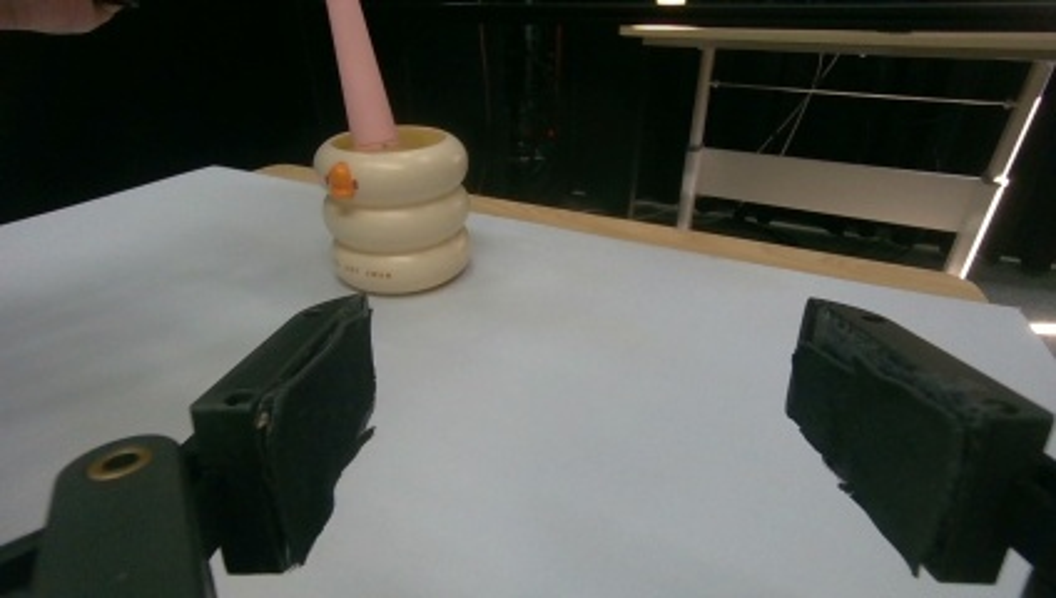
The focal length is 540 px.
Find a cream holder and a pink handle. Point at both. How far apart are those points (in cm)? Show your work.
Cream holder: at (397, 200), depth: about 34.2 cm
Pink handle: at (367, 110), depth: about 35.4 cm
Offset in the image plane: about 6.5 cm
Depth offset = 35.4 - 34.2 = 1.2 cm
Straight-line distance = sqrt(offset in the image plane^2 + depth offset^2) = sqrt(6.5^2 + 1.2^2) = 6.6 cm
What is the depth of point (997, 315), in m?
0.354
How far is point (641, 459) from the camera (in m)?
0.246
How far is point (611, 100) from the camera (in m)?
1.805
